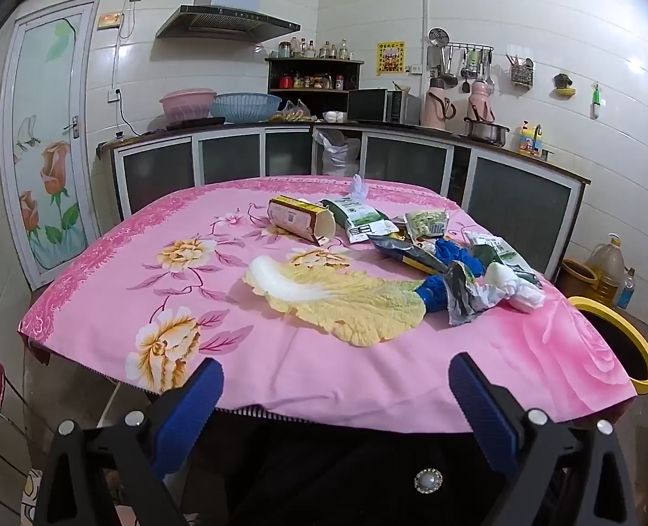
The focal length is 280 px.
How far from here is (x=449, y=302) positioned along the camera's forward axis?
0.826 ft

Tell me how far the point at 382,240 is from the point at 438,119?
1728mm

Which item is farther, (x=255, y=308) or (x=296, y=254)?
(x=296, y=254)

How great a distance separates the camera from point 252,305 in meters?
0.277

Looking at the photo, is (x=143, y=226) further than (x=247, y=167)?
No

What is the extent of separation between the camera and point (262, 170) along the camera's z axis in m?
1.765

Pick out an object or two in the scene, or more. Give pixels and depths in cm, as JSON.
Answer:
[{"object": "open yellow carton", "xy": [300, 218], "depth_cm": 42.3}, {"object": "yellow cabbage leaf", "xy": [336, 298], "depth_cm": 28.7}, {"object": "pink flowered tablecloth", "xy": [121, 298], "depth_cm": 27.1}, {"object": "knotted white wad", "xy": [519, 289], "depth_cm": 27.3}]

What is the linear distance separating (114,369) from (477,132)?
1703mm

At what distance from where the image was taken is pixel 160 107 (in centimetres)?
151.5

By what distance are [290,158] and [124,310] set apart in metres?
1.875

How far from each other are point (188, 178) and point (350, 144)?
1097mm

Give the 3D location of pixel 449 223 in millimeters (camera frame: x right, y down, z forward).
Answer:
(277, -91, 577)

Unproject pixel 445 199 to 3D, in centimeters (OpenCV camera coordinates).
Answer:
(36.6, -19.6, 78.1)

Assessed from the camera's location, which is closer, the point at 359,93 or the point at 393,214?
the point at 393,214

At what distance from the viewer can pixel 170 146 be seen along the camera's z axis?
1.249 metres

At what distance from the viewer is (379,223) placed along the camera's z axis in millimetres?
451

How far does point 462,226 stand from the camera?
0.567 metres

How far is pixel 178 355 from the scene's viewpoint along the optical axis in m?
0.215
